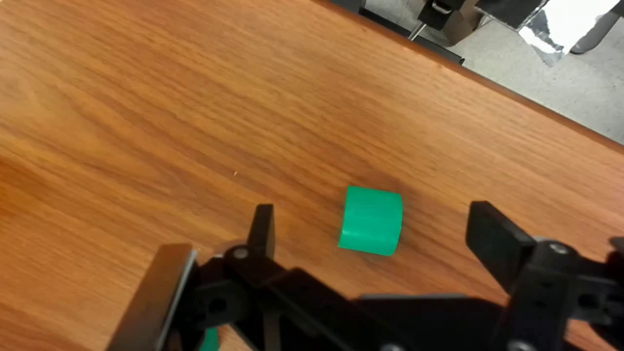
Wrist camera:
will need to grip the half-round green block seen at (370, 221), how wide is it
3.1 centimetres
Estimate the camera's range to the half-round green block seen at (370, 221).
18.5 centimetres
